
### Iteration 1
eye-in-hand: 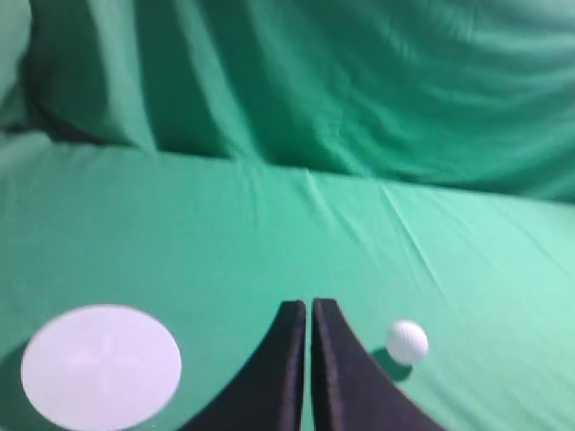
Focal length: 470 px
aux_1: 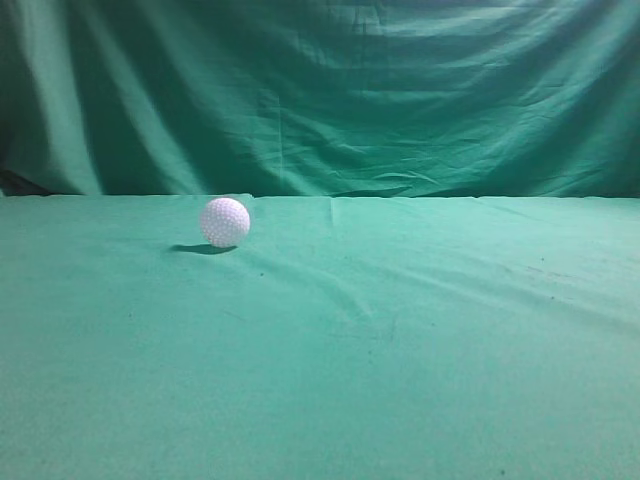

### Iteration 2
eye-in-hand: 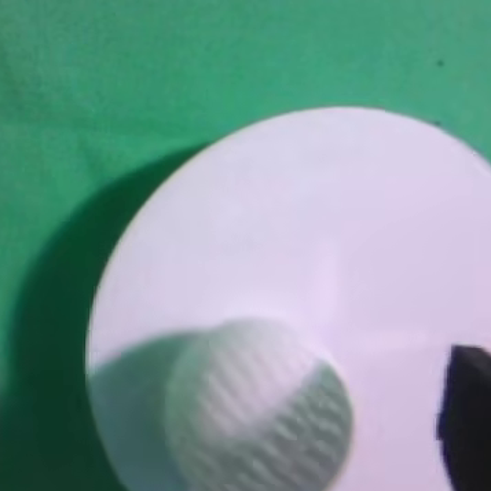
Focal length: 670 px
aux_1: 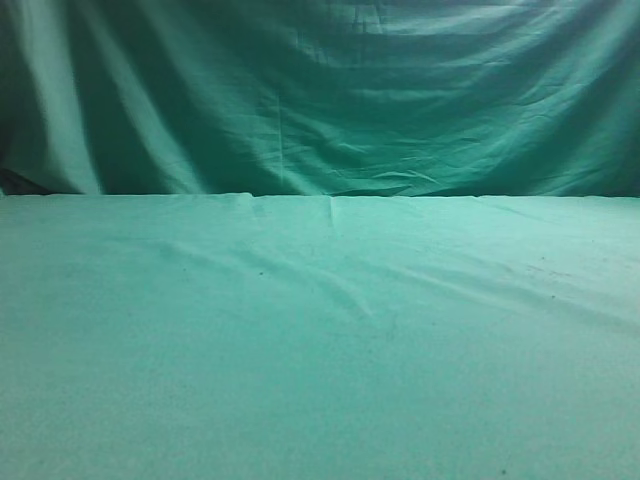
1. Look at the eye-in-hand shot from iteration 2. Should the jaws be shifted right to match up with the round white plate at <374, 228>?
yes
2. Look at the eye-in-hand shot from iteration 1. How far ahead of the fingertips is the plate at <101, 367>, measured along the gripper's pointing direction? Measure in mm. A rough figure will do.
That'd be 200 millimetres.
